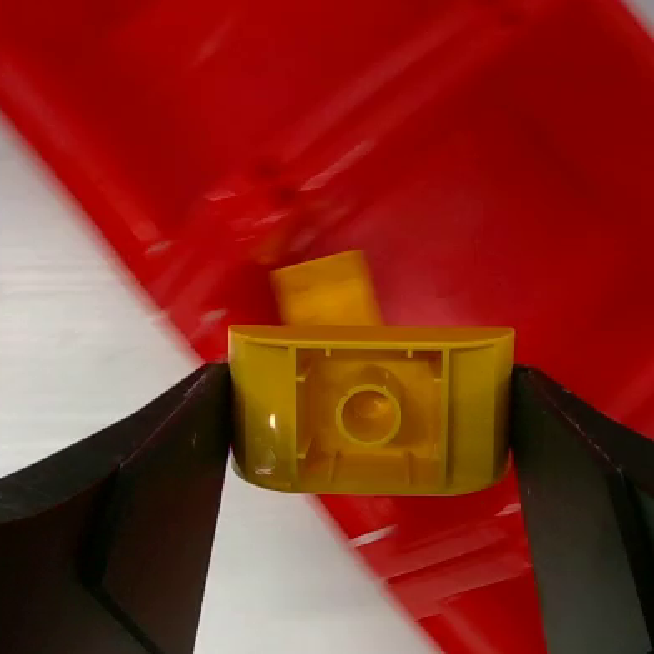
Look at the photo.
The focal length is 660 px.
The red tray @ [262, 79] lies at roughly 10.6in from the camera.
The side of the gripper that the red tray @ [262, 79] is on is the left.
